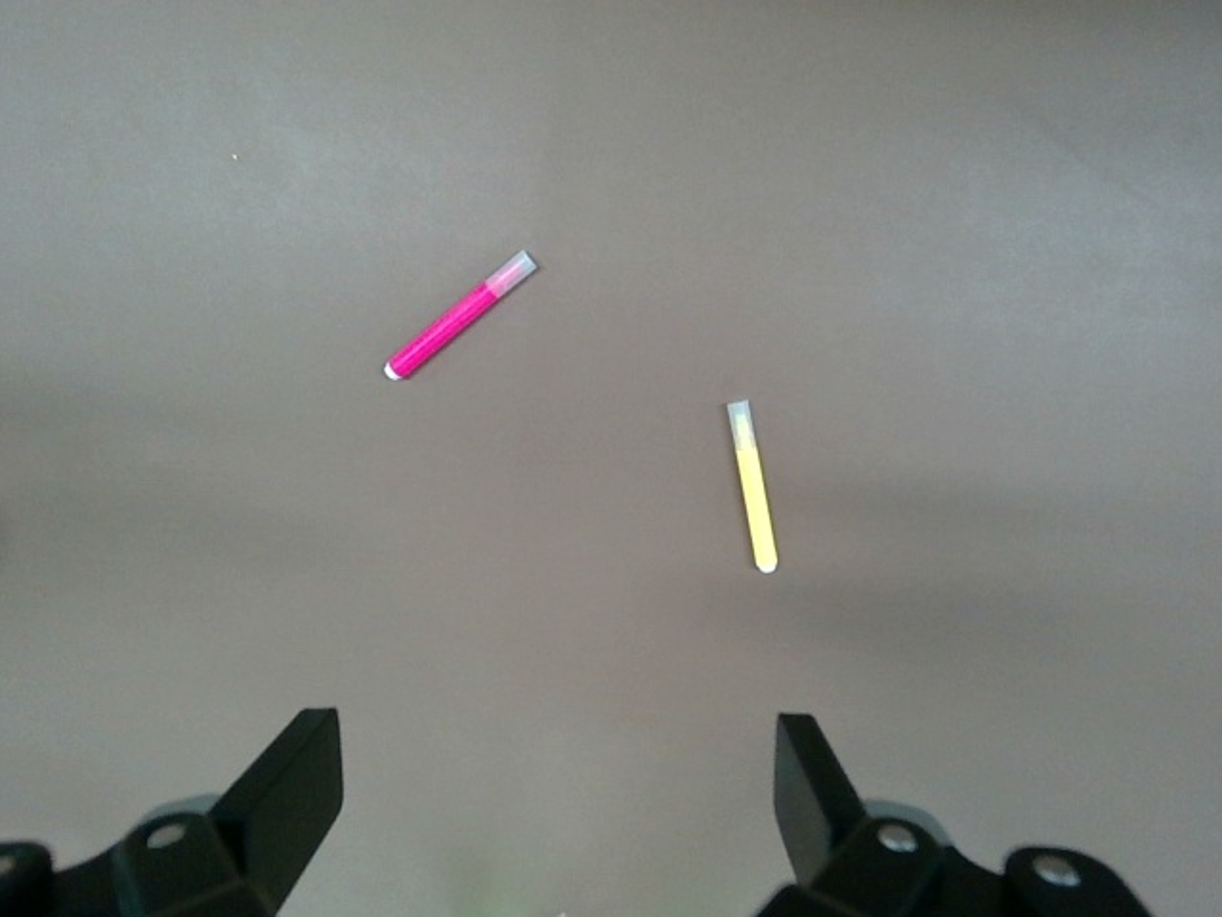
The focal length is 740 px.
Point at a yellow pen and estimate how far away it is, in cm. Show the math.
Position in the image: (739, 409)
Edge pixels: (737, 401), (768, 572)
Size in pixels = √((768 − 737)² + (572 − 401)²) = 174 px
Physical size ≈ 13.4 cm
Depth = focal length × physical size ÷ size in pixels = 740 × 13.4 ÷ 174 = 57.0 cm
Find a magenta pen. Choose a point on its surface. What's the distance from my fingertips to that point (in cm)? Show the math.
Where the fingertips would meet: pixel (567, 730), depth ≈ 16.4 cm
Magenta pen: pixel (447, 325), depth ≈ 52.7 cm
Forward = object depth − fingertip depth = 52.7 − 16.4 = 36.3 cm
Right of the fingertips ≈ -10.9 cm
Down from the fingertips ≈ -15.7 cm
Total distance = √(forward² + right² + down²) = √(36.3² + (-10.9)² + (-15.7)²) = 41.0 cm
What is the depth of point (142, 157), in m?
0.516
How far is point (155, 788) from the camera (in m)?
0.623
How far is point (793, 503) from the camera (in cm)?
56.1
